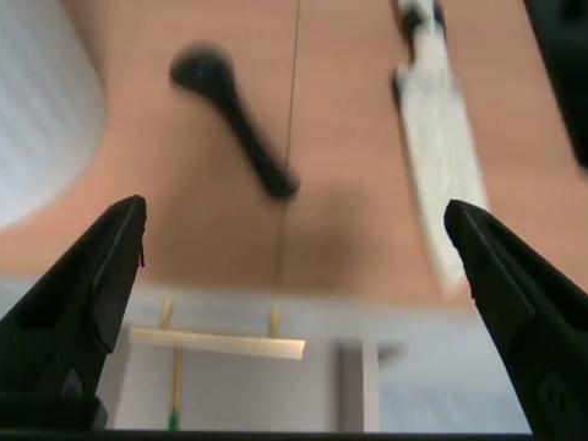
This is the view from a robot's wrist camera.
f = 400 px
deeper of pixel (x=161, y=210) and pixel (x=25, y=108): pixel (x=161, y=210)
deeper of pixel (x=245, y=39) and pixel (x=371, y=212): pixel (x=245, y=39)
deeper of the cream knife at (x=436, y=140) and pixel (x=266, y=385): pixel (x=266, y=385)
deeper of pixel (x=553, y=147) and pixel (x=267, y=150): pixel (x=553, y=147)
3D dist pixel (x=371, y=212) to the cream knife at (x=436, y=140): 7.9 cm
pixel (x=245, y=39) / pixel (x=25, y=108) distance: 21.4 cm
